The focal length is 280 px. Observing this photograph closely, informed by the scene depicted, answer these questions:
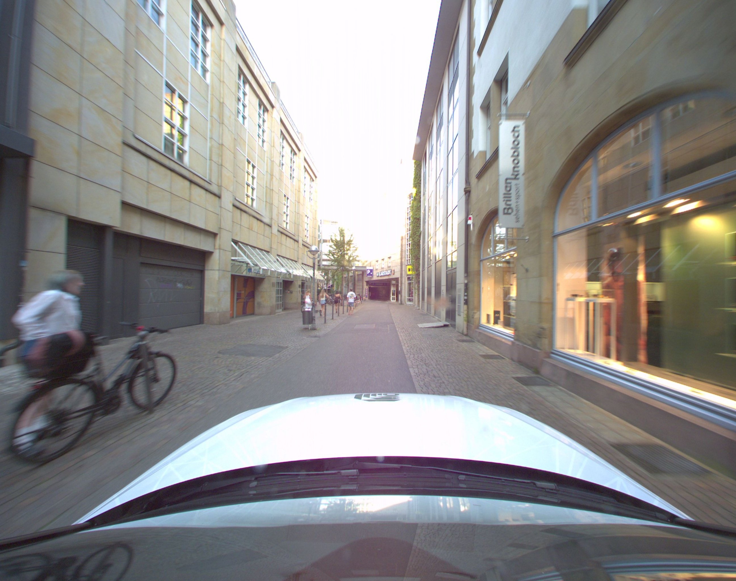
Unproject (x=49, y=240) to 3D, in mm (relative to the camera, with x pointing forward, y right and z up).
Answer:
(5805, -6828, 1017)

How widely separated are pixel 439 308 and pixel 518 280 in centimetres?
864

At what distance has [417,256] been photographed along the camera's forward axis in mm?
23329

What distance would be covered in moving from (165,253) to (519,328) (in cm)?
1126

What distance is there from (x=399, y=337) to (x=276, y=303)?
37.5ft

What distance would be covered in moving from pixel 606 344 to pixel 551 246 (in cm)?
190

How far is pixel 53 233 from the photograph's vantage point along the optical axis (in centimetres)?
590

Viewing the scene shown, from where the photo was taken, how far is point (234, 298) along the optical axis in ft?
48.5

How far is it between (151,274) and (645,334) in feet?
41.5

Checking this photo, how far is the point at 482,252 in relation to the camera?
8854 mm

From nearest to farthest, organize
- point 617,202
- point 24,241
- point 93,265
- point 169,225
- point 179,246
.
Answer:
point 617,202 → point 24,241 → point 93,265 → point 169,225 → point 179,246

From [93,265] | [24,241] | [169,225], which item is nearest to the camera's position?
[24,241]

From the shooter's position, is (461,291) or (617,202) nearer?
(617,202)

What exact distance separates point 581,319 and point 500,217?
2385mm

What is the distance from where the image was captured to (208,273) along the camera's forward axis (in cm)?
1180

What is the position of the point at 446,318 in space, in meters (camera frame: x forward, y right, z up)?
(12.54, 3.35, -1.34)

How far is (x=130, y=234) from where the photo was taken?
818 cm

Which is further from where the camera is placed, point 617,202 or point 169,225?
point 169,225

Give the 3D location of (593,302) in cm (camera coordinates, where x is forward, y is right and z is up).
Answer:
(424, 339, -21)

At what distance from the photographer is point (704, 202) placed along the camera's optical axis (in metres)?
2.86

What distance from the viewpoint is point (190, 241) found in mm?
10339

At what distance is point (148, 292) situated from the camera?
921cm
